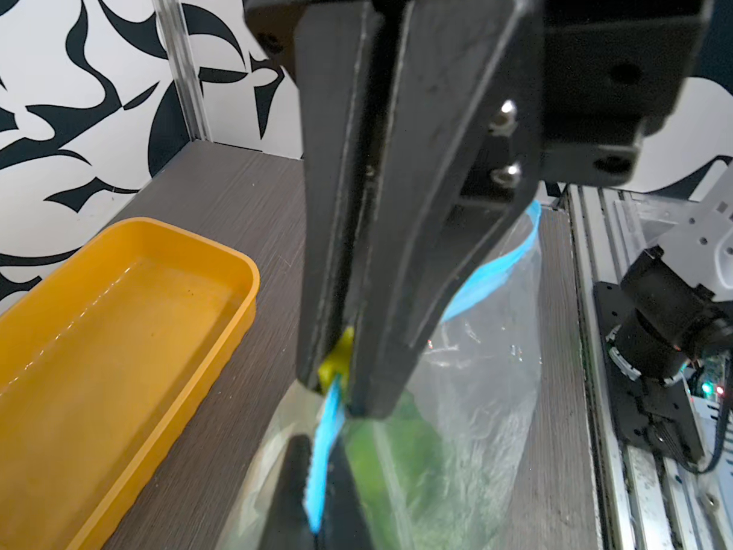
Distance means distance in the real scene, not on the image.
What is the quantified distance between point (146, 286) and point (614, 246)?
66.1 centimetres

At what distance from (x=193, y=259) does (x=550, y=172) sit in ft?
1.580

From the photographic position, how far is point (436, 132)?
7.3cm

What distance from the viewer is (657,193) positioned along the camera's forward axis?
0.721 meters

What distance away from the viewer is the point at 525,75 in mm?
79

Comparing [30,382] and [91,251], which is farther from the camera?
[91,251]

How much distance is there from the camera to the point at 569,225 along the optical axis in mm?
664

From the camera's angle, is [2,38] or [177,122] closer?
[2,38]

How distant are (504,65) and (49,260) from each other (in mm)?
687

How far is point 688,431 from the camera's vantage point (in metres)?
0.462

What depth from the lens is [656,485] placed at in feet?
1.431

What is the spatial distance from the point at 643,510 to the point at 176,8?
2.927 ft

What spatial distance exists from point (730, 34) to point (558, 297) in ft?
1.232

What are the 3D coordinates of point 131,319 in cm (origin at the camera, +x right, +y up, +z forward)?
(-30.2, -5.4, 48.8)

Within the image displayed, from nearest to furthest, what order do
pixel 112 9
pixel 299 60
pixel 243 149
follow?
pixel 299 60 < pixel 112 9 < pixel 243 149

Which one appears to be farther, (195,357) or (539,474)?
(195,357)

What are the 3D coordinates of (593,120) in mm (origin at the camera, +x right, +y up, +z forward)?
(55, 36, 106)

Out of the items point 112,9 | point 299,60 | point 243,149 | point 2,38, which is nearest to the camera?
point 299,60

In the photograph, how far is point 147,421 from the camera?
41.8cm

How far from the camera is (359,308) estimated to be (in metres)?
0.082

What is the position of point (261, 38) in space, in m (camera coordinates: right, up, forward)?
(-0.029, 0.061, 0.102)

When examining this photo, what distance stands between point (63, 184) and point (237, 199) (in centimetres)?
26.6

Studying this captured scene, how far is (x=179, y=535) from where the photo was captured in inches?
14.51
